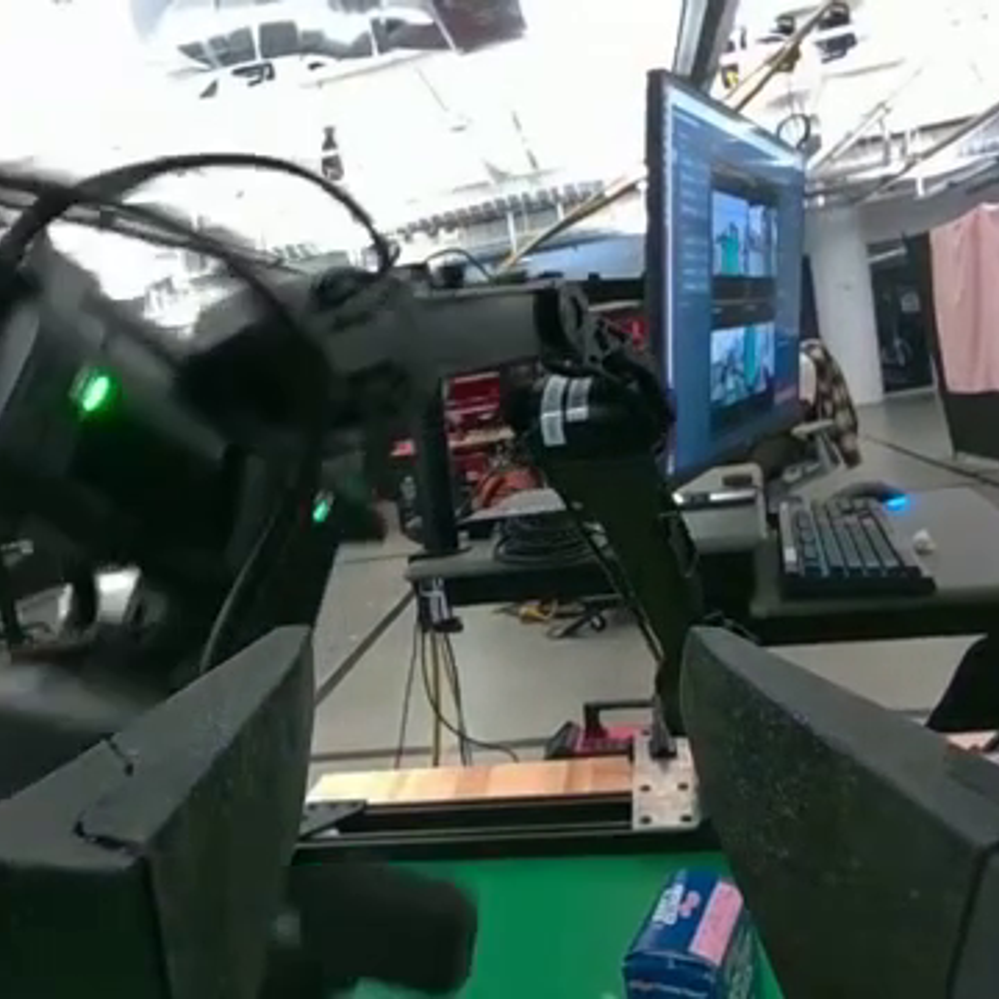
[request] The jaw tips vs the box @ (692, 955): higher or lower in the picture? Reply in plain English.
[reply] The jaw tips are higher in the picture.
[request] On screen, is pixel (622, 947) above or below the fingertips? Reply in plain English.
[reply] Pixel (622, 947) appears below the fingertips in the picture.
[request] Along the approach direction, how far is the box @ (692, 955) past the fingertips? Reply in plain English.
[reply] Roughly 191 mm.
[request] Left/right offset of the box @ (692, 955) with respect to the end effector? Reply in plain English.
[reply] Something like 104 mm right.
